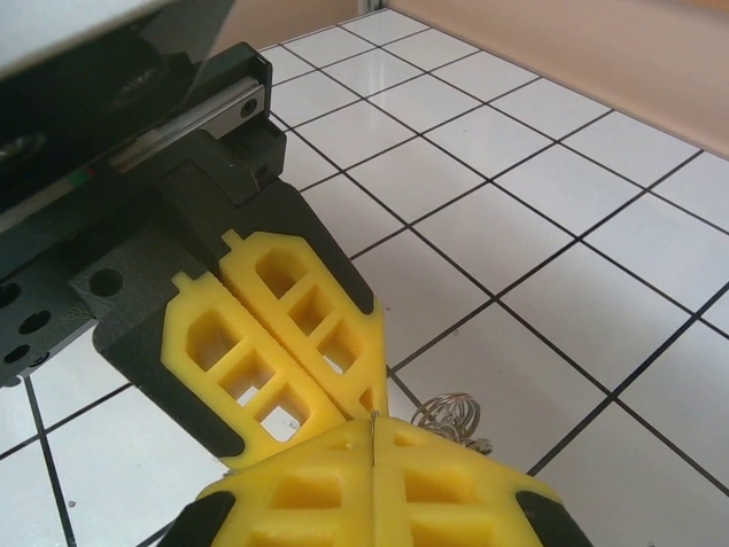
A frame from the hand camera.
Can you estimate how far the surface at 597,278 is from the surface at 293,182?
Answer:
~27.9 cm
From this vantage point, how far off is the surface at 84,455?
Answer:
~27.1 cm
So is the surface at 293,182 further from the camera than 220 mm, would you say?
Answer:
Yes
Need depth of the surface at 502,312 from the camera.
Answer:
~32.9 cm
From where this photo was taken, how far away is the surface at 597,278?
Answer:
~34.7 cm
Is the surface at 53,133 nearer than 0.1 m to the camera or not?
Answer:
Yes
